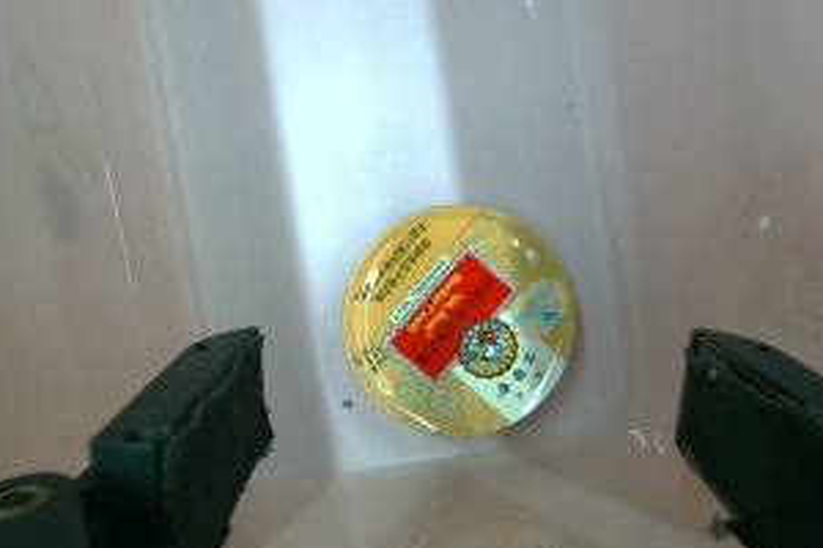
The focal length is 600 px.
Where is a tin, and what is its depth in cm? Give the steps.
Location: (462, 319)
Opposite edges: (344, 320), (574, 320)
Size in pixels = 574 - 344 = 230 px
Physical size ≈ 6.8 cm
Distance = focal length * physical size / size in pixels = 600 * 6.8 / 230 = 17.7 cm
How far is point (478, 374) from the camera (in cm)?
17.8
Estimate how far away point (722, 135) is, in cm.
19.6
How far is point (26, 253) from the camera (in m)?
0.196
